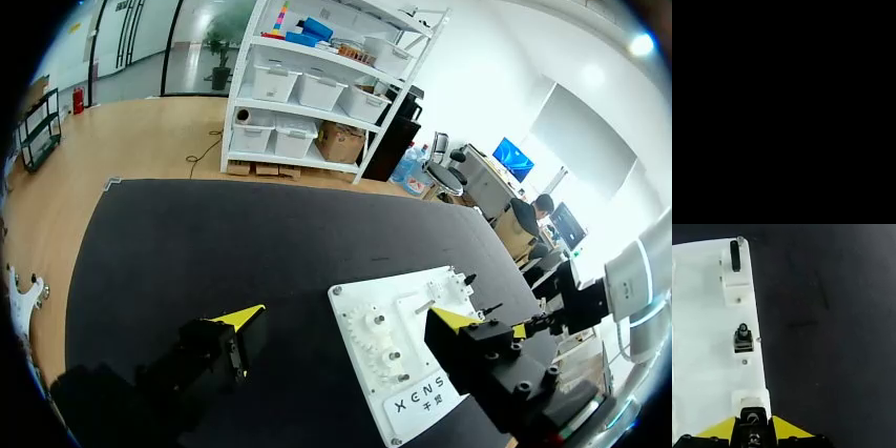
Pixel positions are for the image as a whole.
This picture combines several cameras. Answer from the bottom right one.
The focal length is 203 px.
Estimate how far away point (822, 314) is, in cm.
21.8
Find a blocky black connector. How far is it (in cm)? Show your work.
Position in the image: (744, 336)
Endpoints: (744, 323), (744, 352)
Size in pixels = 352 - 323 = 29 px
True size ≈ 2.5 cm
Depth = focal length · true size / size in pixels = 203 · 2.5 / 29 = 17.5 cm
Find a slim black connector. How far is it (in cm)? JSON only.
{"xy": [736, 256], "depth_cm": 16.7}
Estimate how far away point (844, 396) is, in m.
0.201
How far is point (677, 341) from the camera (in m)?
0.186
